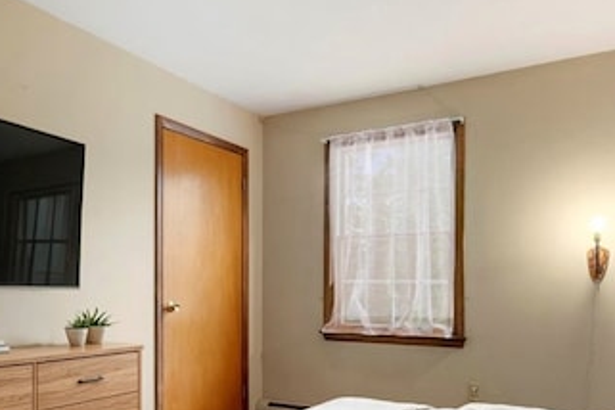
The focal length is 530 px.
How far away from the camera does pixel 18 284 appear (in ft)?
9.42

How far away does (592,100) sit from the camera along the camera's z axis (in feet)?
11.4

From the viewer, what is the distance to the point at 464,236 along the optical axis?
3.75 m

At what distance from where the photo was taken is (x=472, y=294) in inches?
144

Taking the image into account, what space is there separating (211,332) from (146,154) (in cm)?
140

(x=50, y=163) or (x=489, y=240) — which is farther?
(x=489, y=240)

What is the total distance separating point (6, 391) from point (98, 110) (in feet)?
5.88

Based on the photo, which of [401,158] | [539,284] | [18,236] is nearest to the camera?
[18,236]

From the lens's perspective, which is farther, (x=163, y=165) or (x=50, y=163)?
(x=163, y=165)

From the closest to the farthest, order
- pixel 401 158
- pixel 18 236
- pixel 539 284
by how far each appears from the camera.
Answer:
1. pixel 18 236
2. pixel 539 284
3. pixel 401 158

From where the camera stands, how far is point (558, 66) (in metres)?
3.61

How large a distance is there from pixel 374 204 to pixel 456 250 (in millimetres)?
742

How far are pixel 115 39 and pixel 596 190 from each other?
3.18m

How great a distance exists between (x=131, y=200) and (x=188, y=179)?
0.56 m

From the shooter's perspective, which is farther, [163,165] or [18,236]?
[163,165]

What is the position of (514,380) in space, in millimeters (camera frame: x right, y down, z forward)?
(1412, 1194, 3428)

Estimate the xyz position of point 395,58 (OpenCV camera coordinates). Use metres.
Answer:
(0.59, -0.94, 3.66)

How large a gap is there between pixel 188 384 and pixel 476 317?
213 cm

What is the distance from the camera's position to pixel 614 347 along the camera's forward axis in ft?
10.4

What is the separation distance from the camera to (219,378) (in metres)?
4.10

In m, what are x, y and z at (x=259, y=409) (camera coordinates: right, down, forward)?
(-0.41, 1.77, 4.46)

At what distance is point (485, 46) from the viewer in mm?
3456

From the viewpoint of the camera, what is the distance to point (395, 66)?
3.77m
